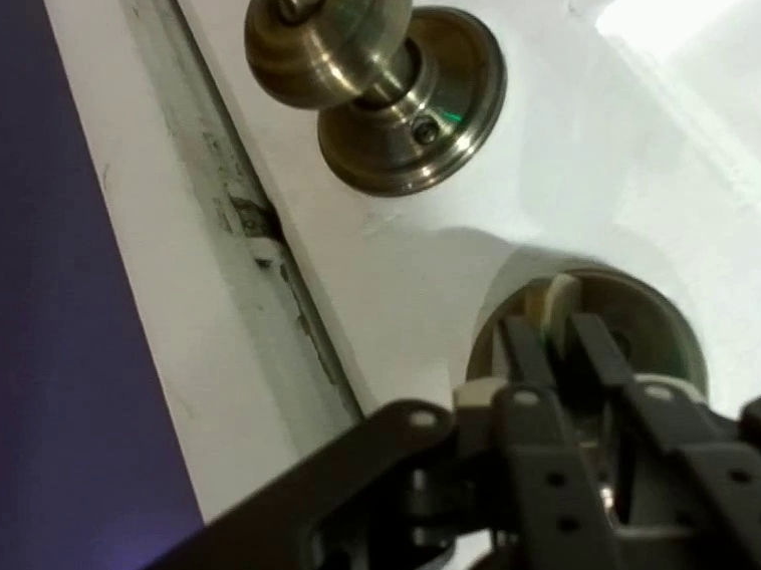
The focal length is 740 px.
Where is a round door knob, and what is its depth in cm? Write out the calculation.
Position in the image: (328, 12)
Opposite edges: (246, 20), (410, 20)
Size in the image = 410 − 246 = 164 px
Actual size ≈ 4.6 cm
Depth = focal length × actual size ÷ size in the image = 740 × 4.6 ÷ 164 = 20.8 cm
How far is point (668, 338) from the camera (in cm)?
17.9
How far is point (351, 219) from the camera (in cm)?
24.1
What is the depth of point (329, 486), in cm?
10.3
